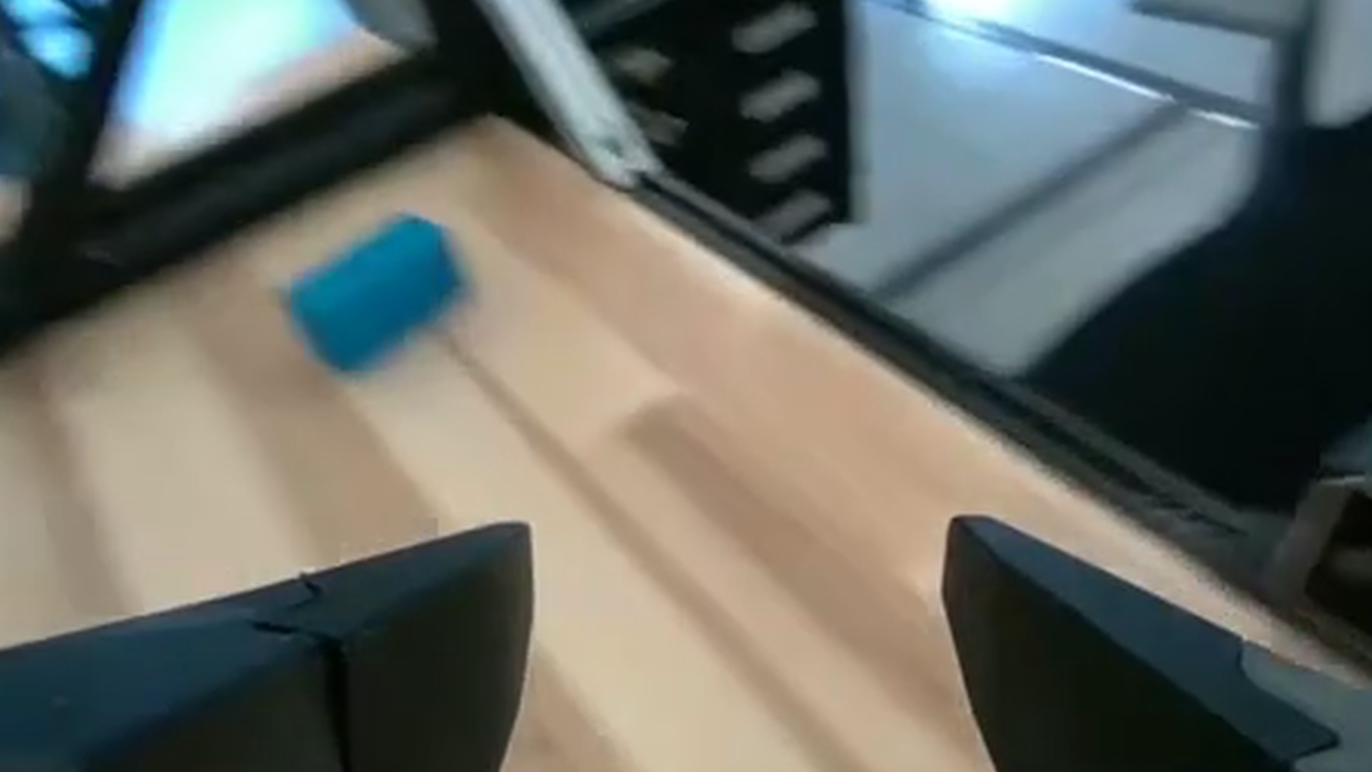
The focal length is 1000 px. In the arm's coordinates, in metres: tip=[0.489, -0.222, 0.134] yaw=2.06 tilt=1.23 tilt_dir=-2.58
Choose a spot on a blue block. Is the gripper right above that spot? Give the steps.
Blue block: pixel (384, 289)
Spot straight below the gripper: below the image
Offset right in the image ≈ -0.130 m
Offset up in the image ≈ 0.235 m
Image right, in the arm's axes = (cos(yaw), sin(yaw)) = (cos(2.06), sin(2.06)) = (-0.470, 0.883)
Image up, in the arm's axes = (-sin(yaw), cos(yaw)) = (-0.883, -0.470)
Move = offset right × image right + offset up × image up = -0.130 × (-0.470, 0.883) + 0.235 × (-0.883, -0.470) = (-0.146, -0.225) m
New position = tip + move = (0.489, -0.222) + (-0.146, -0.225) = (0.343, -0.447) m
Distance to move = √((-0.146)² + (-0.225)²) = 0.268 m
Lined up (within 0.02 m)? 0.268 ≥ 0.02, so no
